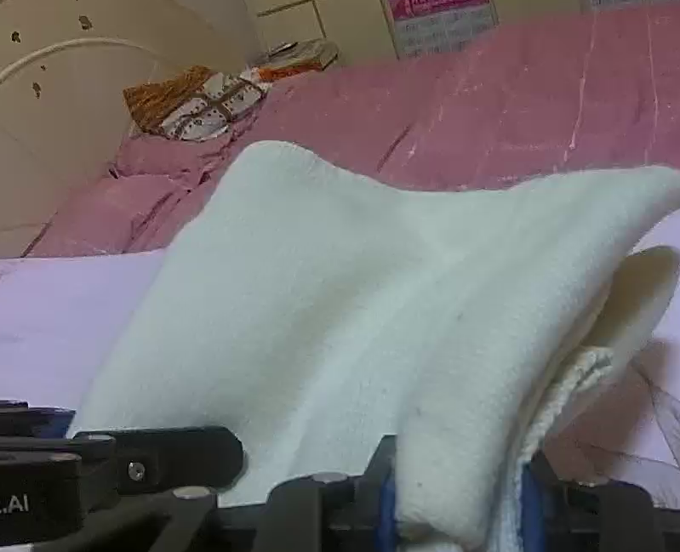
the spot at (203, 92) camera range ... 73.2 inches
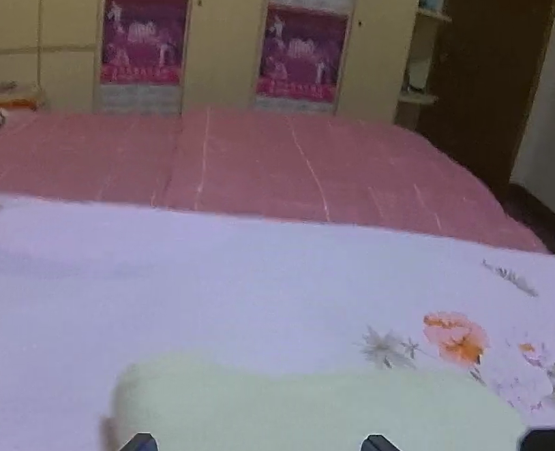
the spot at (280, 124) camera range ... 71.4 inches
